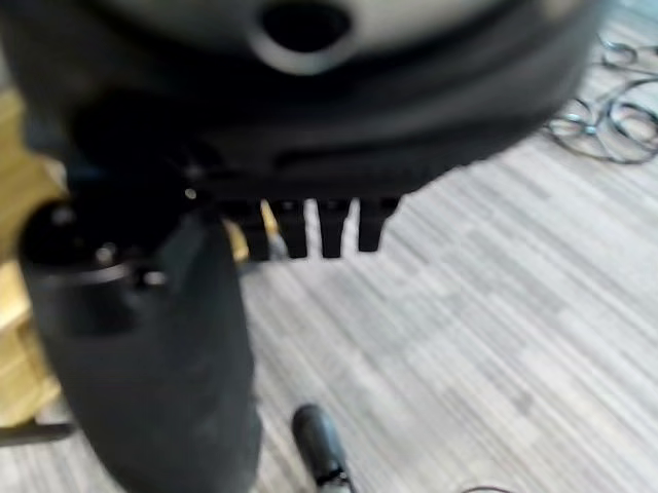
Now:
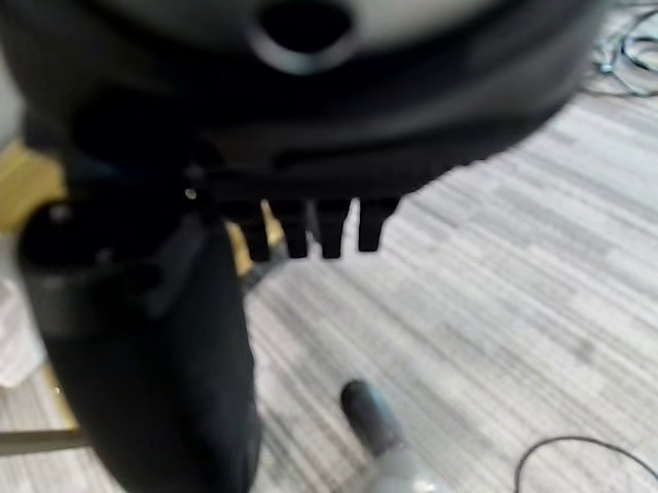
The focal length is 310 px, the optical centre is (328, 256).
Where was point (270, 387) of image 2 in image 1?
hidden
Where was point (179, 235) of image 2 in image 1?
on the gripper
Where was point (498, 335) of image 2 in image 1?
[449, 376]
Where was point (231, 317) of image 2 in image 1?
on the gripper
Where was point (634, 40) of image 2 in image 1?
[621, 105]
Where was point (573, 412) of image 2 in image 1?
[505, 459]
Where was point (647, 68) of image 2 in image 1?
[626, 135]
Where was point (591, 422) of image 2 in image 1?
[521, 472]
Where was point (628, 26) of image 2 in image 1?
[619, 89]
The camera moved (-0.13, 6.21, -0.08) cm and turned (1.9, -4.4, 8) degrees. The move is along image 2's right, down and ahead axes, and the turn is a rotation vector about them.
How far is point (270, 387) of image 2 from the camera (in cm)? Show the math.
Same point in image 1: hidden, so can't triangulate
Depth ≈ 55.7 cm
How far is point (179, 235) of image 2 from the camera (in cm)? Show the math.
Same point in image 1: it moves with the camera, so can't triangulate
Depth ≈ 6.7 cm
